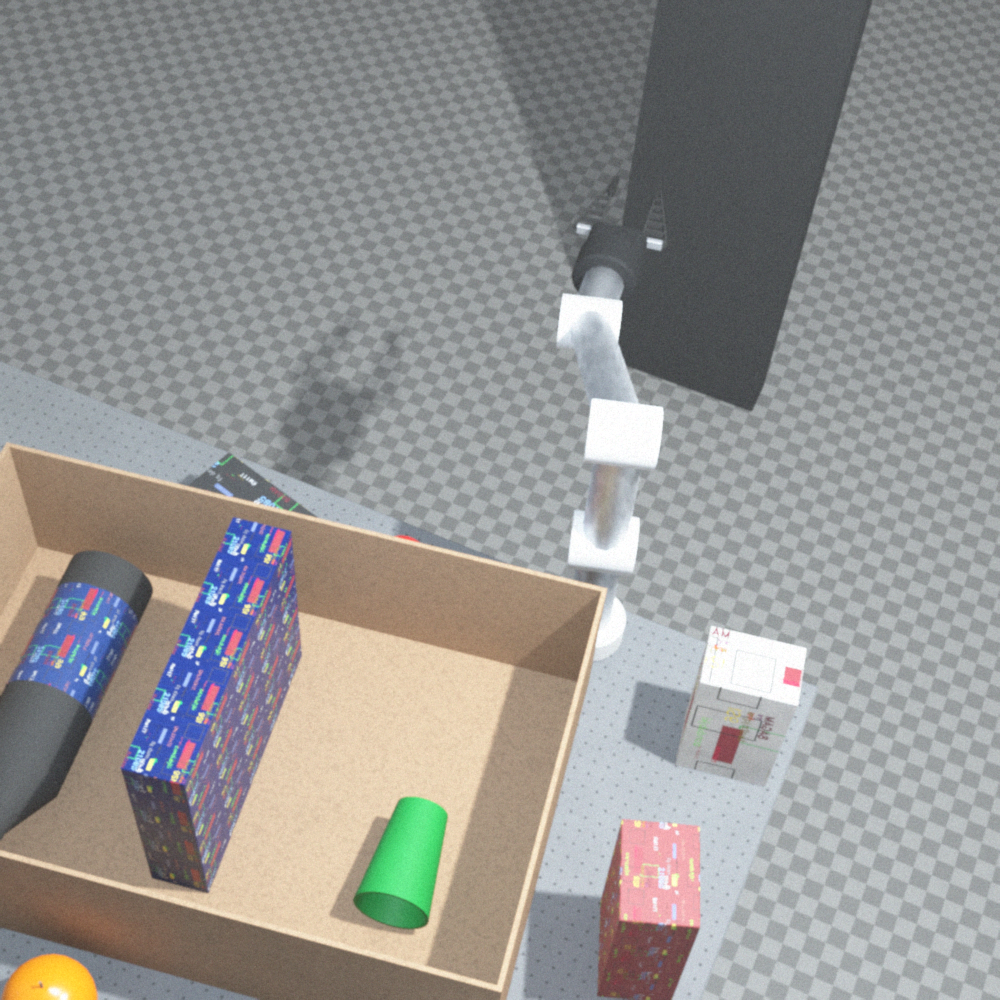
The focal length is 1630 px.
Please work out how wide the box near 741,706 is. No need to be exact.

0.1 meters or so.

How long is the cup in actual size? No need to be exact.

It's 0.1 meters long.

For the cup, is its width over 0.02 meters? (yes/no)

yes

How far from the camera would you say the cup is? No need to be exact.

Somewhere near 1.4 meters.

